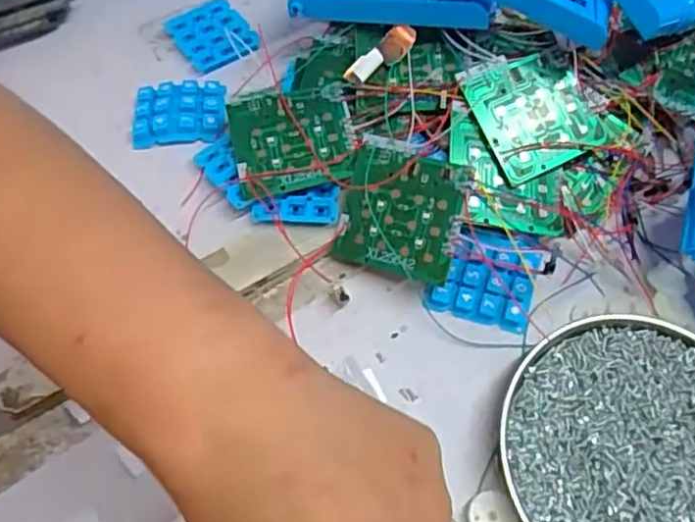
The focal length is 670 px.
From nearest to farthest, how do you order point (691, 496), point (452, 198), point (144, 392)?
point (144, 392)
point (691, 496)
point (452, 198)

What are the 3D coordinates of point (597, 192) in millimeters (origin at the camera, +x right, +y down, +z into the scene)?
(157, -43, 404)

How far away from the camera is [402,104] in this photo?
1.312 ft

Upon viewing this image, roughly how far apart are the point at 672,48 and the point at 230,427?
0.367 m

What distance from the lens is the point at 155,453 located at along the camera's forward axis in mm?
203

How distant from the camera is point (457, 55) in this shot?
40.6 cm

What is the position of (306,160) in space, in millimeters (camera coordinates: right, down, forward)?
(-24, -60, 398)

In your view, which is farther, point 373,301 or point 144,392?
point 373,301

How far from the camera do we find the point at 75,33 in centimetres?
49.2

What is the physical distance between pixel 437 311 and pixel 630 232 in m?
0.128

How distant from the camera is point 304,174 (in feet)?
1.294

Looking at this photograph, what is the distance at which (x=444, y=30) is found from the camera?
39.5 cm

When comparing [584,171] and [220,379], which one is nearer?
[220,379]

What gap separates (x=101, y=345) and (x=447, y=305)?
8.51 inches

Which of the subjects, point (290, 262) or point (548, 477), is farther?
point (290, 262)

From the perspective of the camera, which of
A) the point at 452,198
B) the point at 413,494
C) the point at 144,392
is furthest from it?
the point at 452,198

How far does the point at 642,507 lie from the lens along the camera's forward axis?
1.024ft

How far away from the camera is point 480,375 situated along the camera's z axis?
1.212 ft

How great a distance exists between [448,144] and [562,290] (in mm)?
109

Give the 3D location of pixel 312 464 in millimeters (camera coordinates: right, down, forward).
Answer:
(-10, 62, 210)

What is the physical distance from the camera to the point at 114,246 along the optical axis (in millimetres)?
221

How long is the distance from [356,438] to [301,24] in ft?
1.204

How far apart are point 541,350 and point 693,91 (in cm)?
20.5
